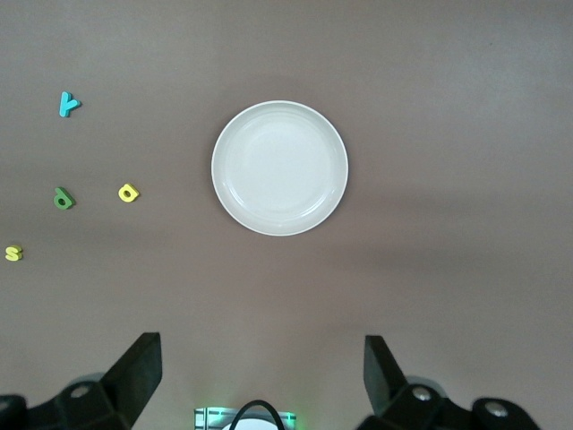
After a 0.5 m push forward along its pointing axis, is the end effector still shy of the beige plate at column 279, row 168? Nope.
What left/right and up/down correction puts the beige plate at column 279, row 168 dead ahead of the jaws (metres)? Right by 0.00 m / up by 0.09 m.
